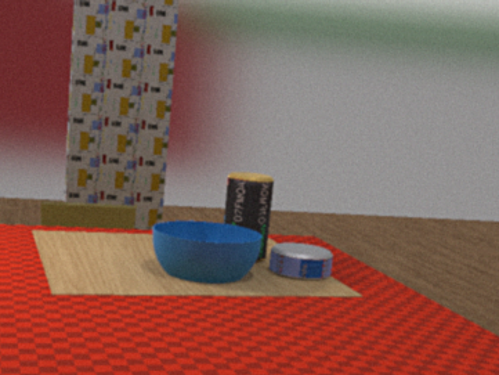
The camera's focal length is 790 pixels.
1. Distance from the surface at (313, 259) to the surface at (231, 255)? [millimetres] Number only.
129
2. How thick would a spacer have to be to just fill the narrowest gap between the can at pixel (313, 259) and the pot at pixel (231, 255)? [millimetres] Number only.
28
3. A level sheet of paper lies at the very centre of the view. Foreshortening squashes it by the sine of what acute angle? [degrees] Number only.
7
